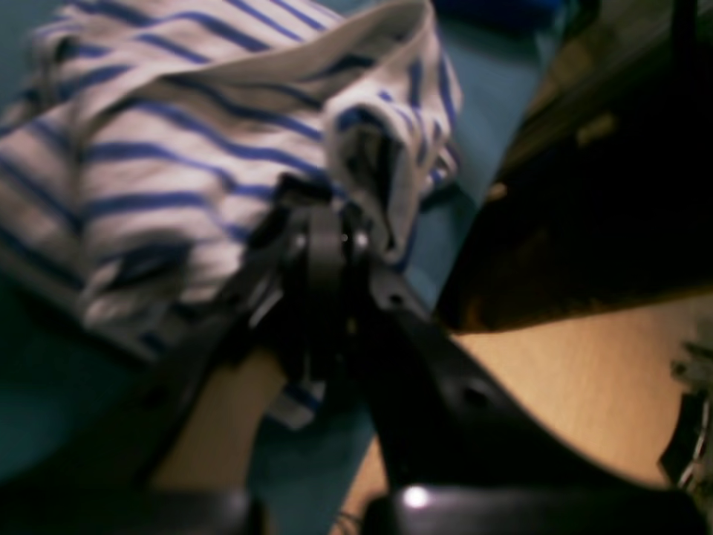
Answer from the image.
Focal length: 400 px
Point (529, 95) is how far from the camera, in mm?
371 millimetres
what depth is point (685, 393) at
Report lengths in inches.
61.0 inches
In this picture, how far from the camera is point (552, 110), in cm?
69.8 centimetres
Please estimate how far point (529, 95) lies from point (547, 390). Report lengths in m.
1.153 metres
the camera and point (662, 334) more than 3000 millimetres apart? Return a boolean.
false
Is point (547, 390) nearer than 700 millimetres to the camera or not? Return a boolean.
false
